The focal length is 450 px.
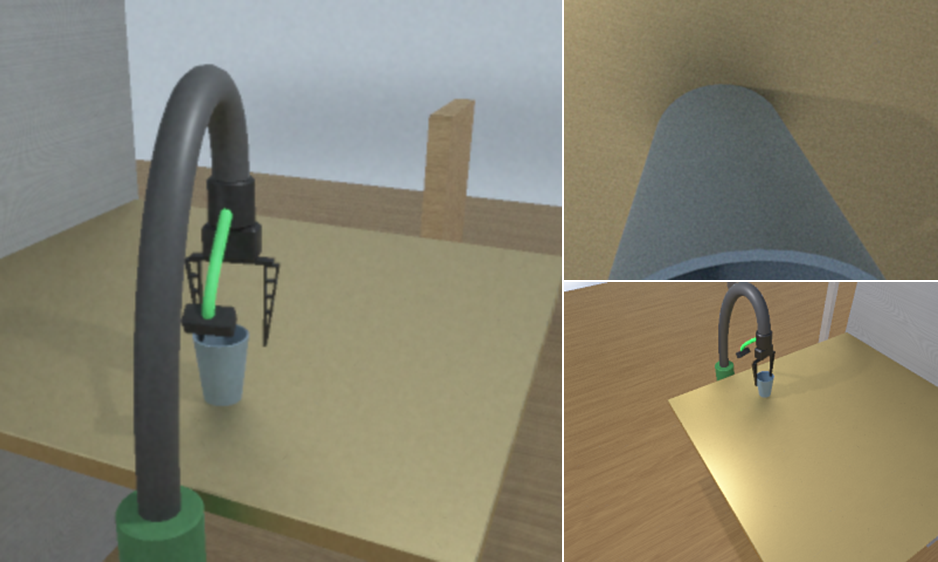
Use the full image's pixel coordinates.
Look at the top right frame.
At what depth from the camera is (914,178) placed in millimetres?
205

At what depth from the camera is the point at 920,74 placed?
177 millimetres

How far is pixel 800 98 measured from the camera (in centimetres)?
17.6

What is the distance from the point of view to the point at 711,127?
0.441ft

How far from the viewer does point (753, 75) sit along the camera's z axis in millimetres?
167

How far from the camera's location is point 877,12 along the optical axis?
161 millimetres

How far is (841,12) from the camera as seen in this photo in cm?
15.9

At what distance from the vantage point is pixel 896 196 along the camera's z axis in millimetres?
210

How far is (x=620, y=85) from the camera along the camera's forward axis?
0.162 m
